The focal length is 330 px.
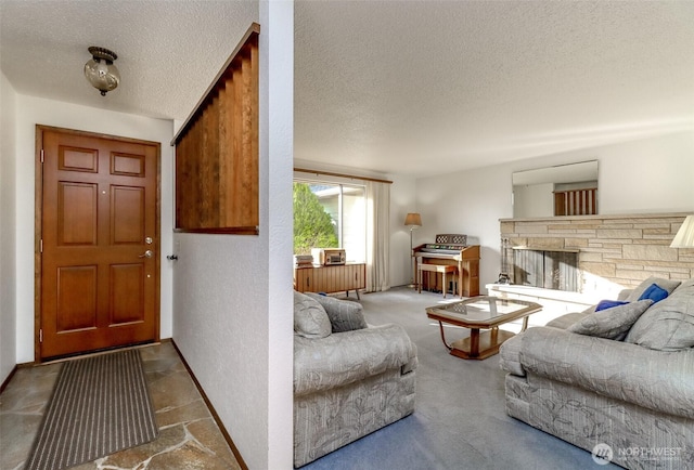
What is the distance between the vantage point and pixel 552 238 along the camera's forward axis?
487cm

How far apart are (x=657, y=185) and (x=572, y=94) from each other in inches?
92.6

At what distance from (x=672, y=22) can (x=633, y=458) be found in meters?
2.29

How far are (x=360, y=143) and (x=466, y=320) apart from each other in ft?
8.49

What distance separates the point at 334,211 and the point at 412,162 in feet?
5.27

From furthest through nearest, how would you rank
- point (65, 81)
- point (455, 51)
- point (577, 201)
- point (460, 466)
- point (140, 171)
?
1. point (577, 201)
2. point (140, 171)
3. point (65, 81)
4. point (455, 51)
5. point (460, 466)

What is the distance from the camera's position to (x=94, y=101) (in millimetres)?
2836

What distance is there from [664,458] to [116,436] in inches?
108

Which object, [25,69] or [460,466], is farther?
[25,69]

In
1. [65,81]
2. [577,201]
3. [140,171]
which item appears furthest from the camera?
[577,201]

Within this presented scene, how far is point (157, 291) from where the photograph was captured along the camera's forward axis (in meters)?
3.28

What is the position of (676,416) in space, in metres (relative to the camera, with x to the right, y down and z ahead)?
(1.46, 0.81, 1.45)

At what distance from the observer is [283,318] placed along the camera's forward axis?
1.41 metres

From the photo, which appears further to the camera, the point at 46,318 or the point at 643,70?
the point at 46,318

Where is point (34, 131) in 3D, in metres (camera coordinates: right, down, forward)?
(-2.63, -0.87, 2.74)

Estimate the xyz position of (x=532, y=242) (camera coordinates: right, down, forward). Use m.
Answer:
(2.90, 0.11, 5.09)

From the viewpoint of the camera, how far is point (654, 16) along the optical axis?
175 cm

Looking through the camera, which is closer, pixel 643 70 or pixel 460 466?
pixel 460 466

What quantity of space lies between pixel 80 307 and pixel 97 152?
141cm

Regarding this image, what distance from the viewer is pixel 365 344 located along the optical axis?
5.81ft

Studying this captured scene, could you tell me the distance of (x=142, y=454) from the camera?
5.56 ft

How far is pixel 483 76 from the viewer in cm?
242

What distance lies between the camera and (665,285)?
2615mm
